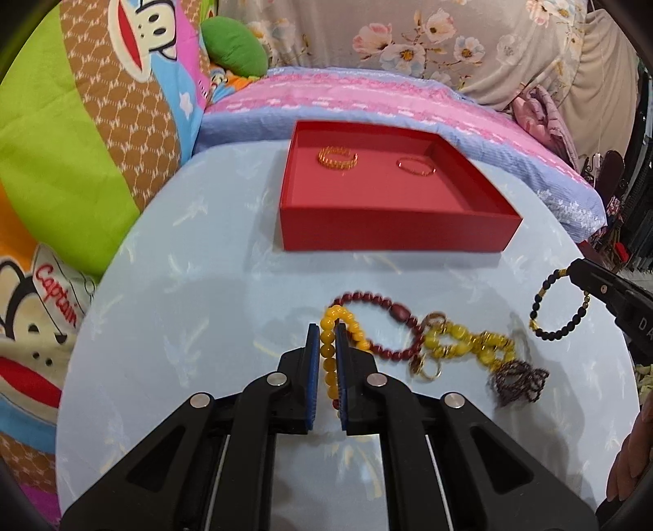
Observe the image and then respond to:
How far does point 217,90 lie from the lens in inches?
19.64

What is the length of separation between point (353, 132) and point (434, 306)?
298 millimetres

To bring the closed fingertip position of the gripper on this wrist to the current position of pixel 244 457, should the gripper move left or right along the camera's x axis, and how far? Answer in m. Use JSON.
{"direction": "left", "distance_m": 0.020}

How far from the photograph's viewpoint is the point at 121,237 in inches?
9.06

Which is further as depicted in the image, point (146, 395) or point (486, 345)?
point (486, 345)

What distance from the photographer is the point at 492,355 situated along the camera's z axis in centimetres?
15.6

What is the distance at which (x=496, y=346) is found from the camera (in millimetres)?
160

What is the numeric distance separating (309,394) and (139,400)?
0.145m

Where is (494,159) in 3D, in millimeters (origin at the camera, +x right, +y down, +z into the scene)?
(377, -238, 437)

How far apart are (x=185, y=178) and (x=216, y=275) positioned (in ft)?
0.673

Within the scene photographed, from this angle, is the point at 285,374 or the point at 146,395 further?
the point at 146,395

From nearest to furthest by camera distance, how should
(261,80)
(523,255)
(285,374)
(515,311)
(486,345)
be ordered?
(285,374)
(486,345)
(515,311)
(523,255)
(261,80)

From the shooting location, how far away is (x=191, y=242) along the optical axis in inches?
8.85

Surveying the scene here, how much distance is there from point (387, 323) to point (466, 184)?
244 mm

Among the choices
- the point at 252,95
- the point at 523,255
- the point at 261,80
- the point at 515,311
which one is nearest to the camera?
the point at 515,311

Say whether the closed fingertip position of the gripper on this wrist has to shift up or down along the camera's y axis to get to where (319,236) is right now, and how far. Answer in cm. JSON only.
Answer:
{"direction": "up", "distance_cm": 5.9}

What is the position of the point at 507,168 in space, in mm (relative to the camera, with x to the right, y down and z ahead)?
(420, -226, 439)

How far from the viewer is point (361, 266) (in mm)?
214

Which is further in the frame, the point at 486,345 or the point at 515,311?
the point at 515,311

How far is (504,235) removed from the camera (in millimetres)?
213

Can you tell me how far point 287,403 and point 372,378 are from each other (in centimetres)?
3.0

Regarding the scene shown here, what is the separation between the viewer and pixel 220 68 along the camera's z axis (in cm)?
59.4

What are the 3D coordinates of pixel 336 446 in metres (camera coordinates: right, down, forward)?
(0.006, 0.108, 0.122)

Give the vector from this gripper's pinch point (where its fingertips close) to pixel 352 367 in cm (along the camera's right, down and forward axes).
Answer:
(1.0, 0.3, -4.3)

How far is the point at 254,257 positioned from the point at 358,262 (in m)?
0.092

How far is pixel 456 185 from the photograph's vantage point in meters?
0.317

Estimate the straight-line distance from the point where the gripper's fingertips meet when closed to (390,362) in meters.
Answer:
0.062
